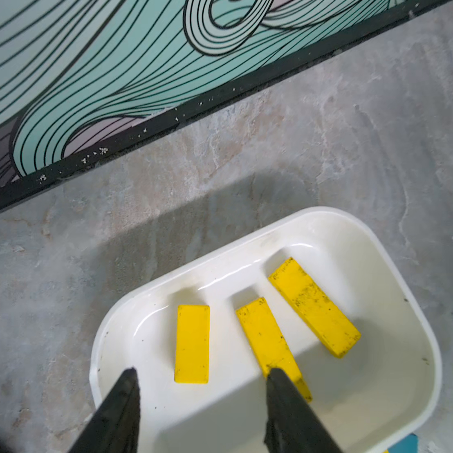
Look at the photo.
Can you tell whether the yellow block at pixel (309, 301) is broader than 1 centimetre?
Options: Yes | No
Yes
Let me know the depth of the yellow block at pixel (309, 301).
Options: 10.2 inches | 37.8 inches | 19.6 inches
10.2 inches
